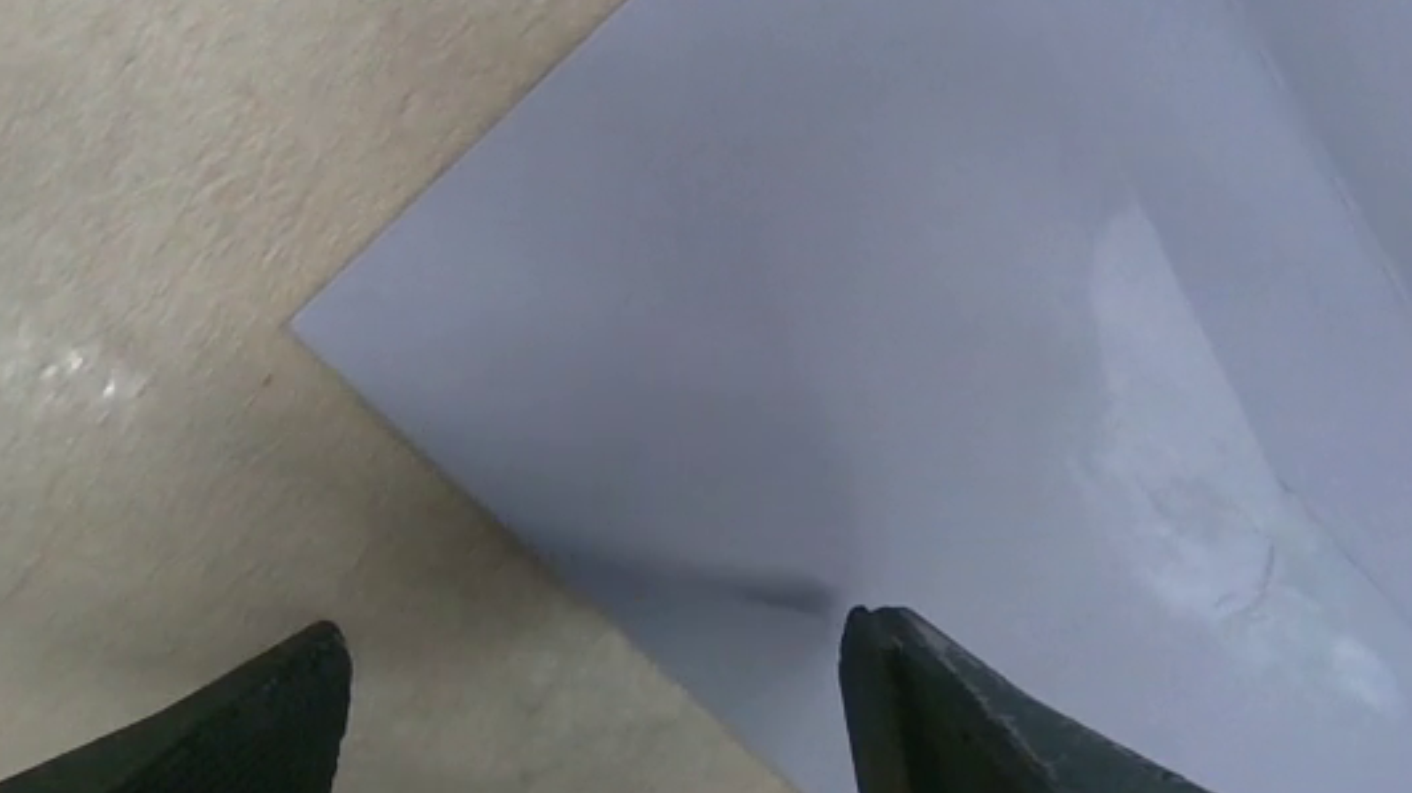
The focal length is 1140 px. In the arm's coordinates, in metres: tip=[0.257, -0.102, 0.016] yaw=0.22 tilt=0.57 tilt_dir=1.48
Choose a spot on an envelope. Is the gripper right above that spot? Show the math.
Envelope: at (1105, 266)
Where the gripper would land: (604, 606)
Gap right in the image ≈ 0.068 m
Gap up in the image ≈ 0.045 m
Image right, in the arm's axes = (cos(yaw), sin(yaw)) = (cos(0.22), sin(0.22)) = (0.976, 0.218)
Image up, in the arm's axes = (-sin(yaw), cos(yaw)) = (-0.218, 0.976)
Move = gap right * image right + gap up * image up = 0.068 * (0.976, 0.218) + 0.045 * (-0.218, 0.976) = (0.057, 0.059) m
Goal = tip + move = (0.257, -0.102) + (0.057, 0.059) = (0.314, -0.043) m
Length of the move = sqrt(0.057^2 + 0.059^2) = 0.082 m
Lined up (within 0.02 m)? 0.082 >= 0.02, so no
